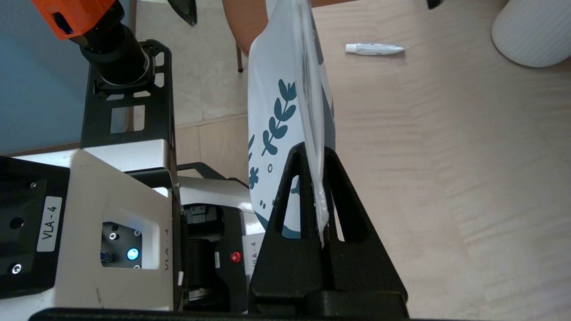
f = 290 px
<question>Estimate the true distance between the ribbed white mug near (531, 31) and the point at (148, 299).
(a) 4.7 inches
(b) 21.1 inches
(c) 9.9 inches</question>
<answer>b</answer>
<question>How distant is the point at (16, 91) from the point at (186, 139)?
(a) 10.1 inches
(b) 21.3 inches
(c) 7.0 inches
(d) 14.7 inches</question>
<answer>b</answer>
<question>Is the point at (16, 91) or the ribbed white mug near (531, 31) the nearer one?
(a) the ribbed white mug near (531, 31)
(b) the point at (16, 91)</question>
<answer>a</answer>
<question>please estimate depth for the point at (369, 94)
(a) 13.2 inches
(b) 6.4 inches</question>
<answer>a</answer>
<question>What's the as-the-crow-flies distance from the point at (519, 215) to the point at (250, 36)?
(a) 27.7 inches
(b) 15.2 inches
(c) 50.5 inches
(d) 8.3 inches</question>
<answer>a</answer>
